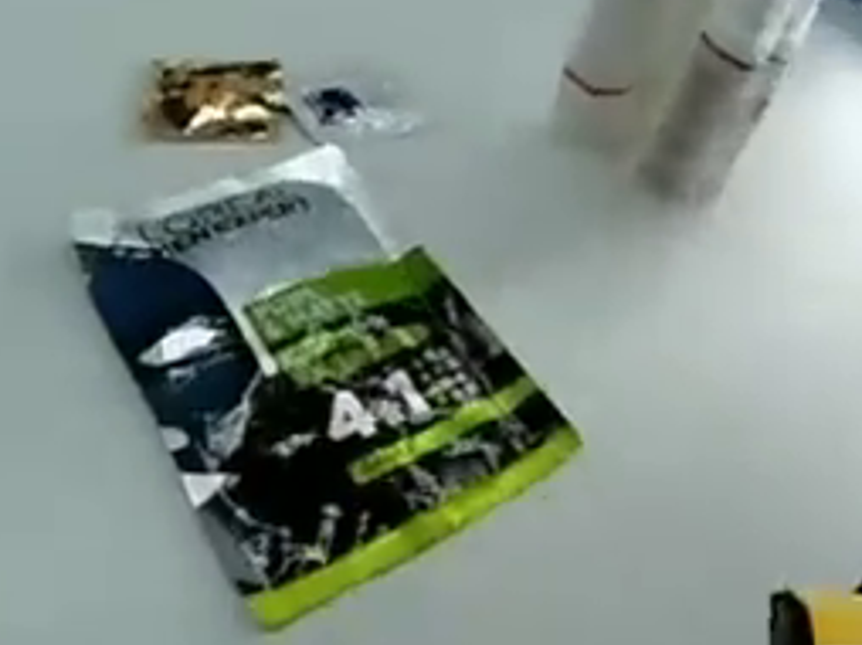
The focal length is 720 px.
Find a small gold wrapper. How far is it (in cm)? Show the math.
Location: (198, 100)
Endpoints: (147, 101), (283, 101)
Span in the image = 283 - 147 = 136 px
Real span ≈ 6.3 cm
Depth = focal length × real span / span in the image = 720 × 6.3 / 136 = 33.4 cm
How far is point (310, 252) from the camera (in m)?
0.262
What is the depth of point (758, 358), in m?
0.264
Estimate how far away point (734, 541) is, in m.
0.207
